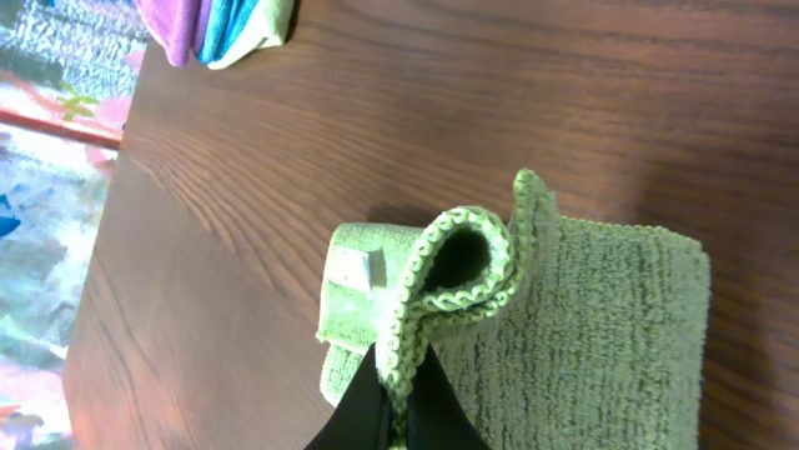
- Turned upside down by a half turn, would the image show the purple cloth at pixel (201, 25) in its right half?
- yes
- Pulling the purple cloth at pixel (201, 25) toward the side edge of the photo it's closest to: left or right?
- left
